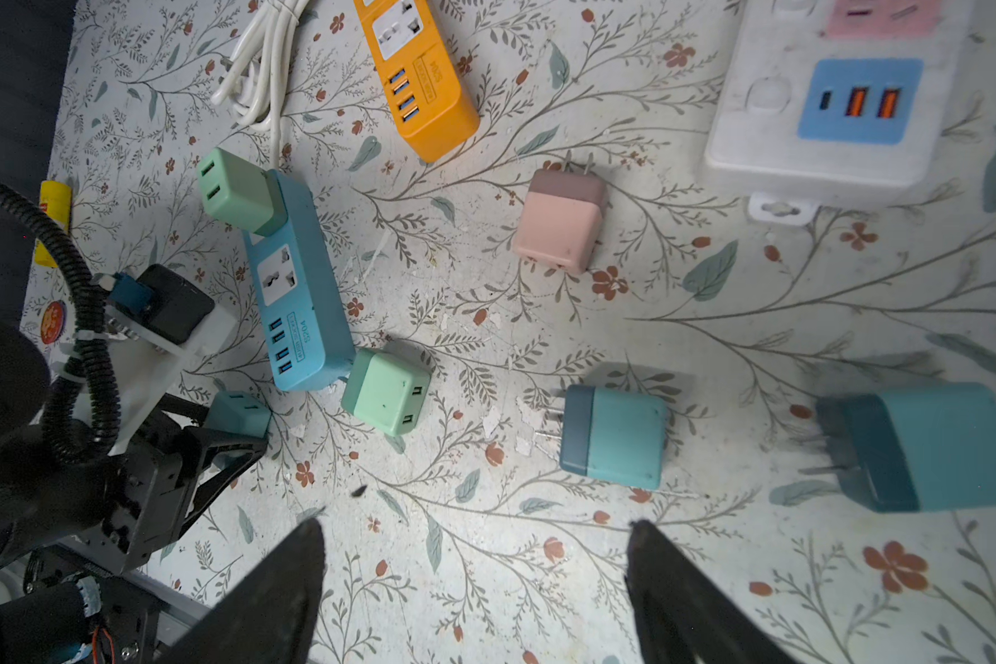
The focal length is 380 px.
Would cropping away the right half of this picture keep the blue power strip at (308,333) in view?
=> yes
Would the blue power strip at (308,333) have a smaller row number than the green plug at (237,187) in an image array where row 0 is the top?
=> no
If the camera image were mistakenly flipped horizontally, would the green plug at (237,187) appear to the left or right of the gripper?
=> right
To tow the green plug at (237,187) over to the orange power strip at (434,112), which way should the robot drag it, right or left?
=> right
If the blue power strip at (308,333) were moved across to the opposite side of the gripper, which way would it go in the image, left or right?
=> right
